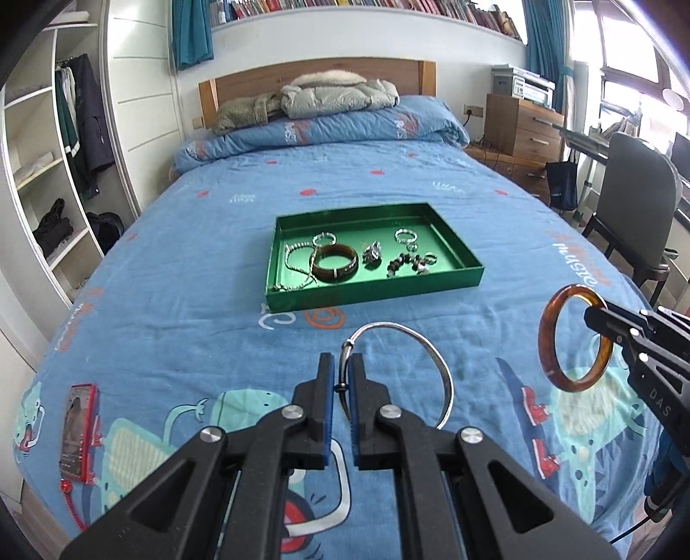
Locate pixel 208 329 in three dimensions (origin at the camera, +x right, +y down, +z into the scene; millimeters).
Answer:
(-177, 52, 320)

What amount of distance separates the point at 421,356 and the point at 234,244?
387 millimetres

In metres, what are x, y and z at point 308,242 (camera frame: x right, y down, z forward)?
(-0.058, -0.084, 0.456)

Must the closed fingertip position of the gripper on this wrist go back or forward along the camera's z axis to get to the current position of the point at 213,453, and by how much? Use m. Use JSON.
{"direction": "back", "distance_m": 0.077}

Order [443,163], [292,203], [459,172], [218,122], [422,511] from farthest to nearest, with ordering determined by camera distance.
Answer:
[218,122] > [443,163] > [459,172] > [292,203] > [422,511]

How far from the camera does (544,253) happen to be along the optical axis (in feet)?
1.354

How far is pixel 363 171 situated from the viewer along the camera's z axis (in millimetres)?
764

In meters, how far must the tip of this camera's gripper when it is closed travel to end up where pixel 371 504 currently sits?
0.160

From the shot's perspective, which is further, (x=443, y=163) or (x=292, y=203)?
(x=443, y=163)

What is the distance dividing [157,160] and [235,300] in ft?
4.934

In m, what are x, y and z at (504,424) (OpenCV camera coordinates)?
(0.165, 0.136, 0.206)

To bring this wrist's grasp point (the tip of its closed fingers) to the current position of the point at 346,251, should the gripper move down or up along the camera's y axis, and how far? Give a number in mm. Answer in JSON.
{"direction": "up", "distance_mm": 97}

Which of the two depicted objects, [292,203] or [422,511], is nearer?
[422,511]

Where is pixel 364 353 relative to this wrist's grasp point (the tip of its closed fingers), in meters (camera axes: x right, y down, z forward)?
(0.026, 0.035, 0.157)

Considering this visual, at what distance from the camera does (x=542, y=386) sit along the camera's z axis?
0.740 feet

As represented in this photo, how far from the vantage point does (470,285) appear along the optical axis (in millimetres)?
349

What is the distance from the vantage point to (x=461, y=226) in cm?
48.7

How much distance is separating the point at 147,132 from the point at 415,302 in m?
1.695

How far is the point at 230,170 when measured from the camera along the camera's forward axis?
917 millimetres

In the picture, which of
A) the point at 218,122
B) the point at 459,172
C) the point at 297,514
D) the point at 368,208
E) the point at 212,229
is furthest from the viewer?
the point at 218,122

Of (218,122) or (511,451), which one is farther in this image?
(218,122)

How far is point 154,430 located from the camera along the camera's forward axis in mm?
216

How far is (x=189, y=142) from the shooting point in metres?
1.071

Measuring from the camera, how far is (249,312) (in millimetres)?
337

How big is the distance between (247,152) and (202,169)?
244 mm

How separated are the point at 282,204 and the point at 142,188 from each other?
3.727 ft

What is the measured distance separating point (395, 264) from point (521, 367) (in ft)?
0.741
